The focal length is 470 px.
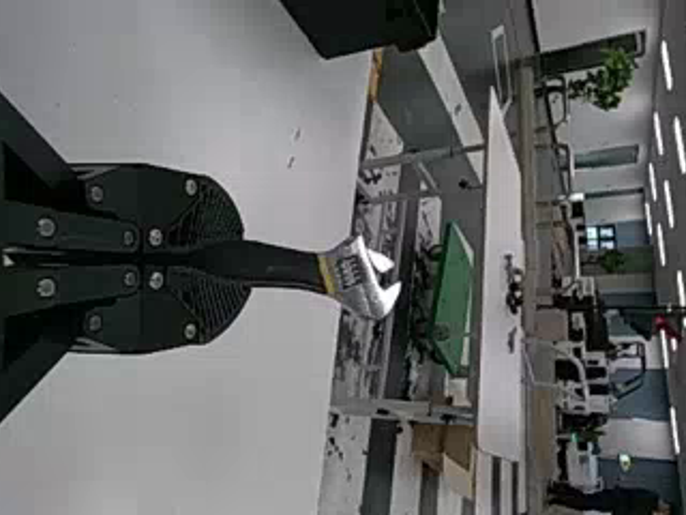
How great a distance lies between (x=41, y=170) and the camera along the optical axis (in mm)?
151

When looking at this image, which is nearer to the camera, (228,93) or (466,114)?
(228,93)

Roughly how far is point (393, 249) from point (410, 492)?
52.84 inches

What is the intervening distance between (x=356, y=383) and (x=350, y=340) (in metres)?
0.20

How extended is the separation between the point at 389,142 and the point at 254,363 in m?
2.44

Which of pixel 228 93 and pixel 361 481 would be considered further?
pixel 361 481

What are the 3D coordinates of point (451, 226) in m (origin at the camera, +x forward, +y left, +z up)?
(2.968, -0.705, 0.201)

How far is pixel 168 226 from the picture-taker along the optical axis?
0.18 metres

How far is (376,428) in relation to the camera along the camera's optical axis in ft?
7.44

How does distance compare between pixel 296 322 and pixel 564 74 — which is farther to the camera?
pixel 564 74

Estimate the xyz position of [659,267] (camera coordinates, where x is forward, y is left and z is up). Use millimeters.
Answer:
(9913, -7240, -225)

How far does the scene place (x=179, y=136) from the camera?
0.40m

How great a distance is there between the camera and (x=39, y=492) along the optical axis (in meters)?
0.29

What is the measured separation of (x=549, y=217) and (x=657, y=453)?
275.32 inches

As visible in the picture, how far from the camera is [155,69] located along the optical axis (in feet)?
1.25

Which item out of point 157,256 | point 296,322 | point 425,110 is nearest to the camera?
point 157,256

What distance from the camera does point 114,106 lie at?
350 millimetres

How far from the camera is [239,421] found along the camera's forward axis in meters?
0.43

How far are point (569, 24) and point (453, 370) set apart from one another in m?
8.70

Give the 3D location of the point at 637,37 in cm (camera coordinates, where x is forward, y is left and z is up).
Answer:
(827.3, -562.8, 421.7)

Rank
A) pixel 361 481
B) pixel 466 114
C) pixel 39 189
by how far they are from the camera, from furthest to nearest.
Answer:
pixel 466 114 → pixel 361 481 → pixel 39 189

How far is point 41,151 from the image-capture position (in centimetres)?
15.1

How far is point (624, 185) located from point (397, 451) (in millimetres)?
10175
